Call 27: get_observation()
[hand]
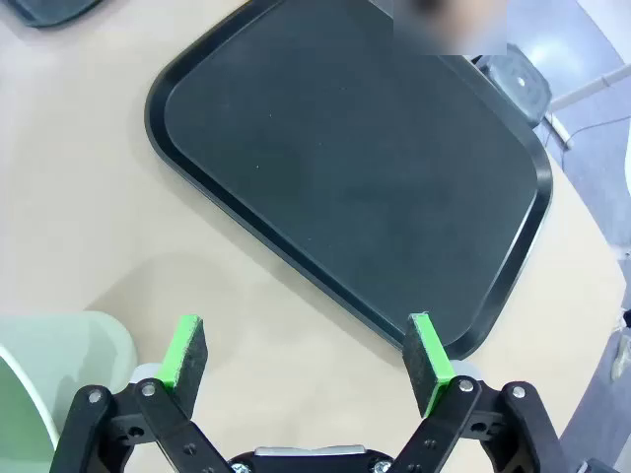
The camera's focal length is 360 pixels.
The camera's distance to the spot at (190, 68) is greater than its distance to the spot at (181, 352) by 0.14 meters.
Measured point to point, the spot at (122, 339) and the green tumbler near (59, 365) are 0.06 meters apart.
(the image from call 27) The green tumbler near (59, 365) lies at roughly 0.22 meters from the camera.
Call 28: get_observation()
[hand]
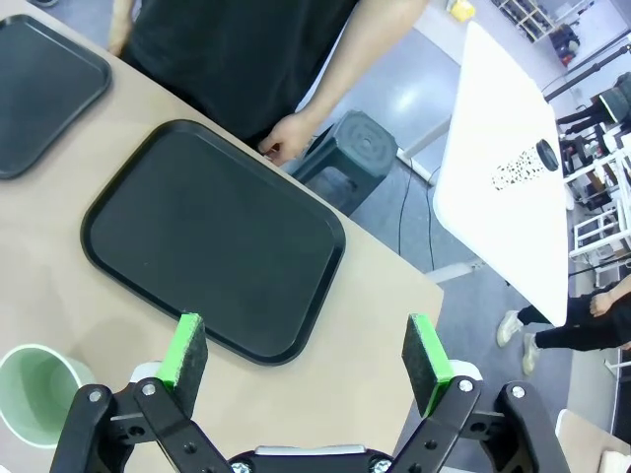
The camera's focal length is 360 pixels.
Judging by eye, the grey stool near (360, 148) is 1.29 meters from the camera.
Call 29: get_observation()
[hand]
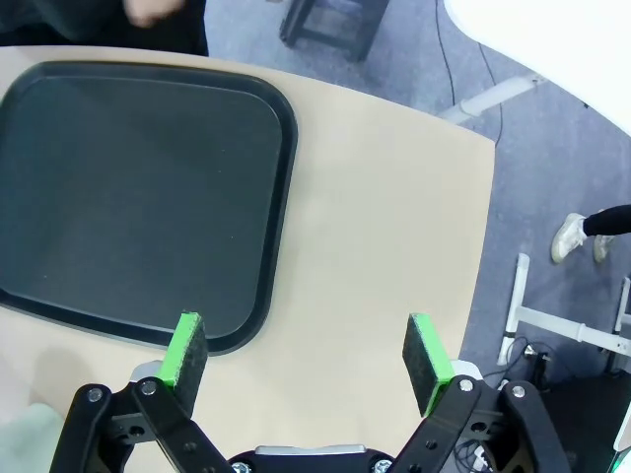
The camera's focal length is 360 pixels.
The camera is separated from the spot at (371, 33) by 1.06 meters.
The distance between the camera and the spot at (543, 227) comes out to 1.38 meters.
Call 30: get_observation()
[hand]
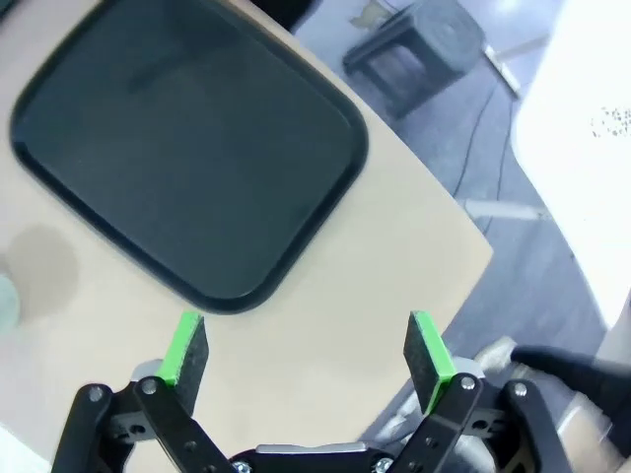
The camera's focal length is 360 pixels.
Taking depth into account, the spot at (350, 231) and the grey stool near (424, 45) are 0.83 meters apart.
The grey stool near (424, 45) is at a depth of 0.91 meters.
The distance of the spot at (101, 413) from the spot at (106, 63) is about 0.35 meters.
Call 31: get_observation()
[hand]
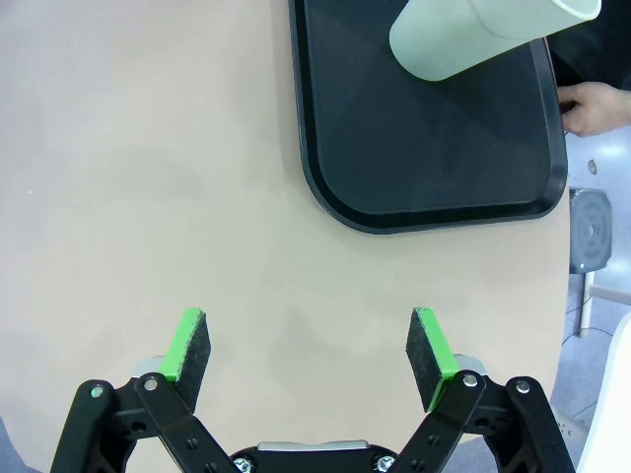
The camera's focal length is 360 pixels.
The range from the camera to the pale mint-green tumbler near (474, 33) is 0.17 meters.
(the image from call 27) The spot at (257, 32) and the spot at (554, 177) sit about 0.35 meters from each other.
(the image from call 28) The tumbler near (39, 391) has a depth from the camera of 0.28 meters.
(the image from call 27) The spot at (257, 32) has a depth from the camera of 0.27 meters.
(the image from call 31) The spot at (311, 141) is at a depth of 0.26 meters.
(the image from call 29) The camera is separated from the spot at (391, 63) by 1.22 meters.
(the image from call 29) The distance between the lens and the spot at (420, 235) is 0.37 meters.
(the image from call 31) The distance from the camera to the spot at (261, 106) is 0.25 meters.
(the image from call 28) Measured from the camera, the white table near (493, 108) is 1.01 meters away.
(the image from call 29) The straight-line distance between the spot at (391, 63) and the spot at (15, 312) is 1.36 meters.
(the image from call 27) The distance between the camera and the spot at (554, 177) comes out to 0.34 meters.
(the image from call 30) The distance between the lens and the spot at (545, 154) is 0.49 meters.
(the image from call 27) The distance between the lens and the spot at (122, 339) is 0.23 meters.
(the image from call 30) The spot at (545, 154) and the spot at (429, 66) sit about 0.64 meters from each other.
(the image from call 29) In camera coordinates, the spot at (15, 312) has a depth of 0.29 meters.
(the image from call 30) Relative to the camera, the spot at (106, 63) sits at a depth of 0.29 meters.
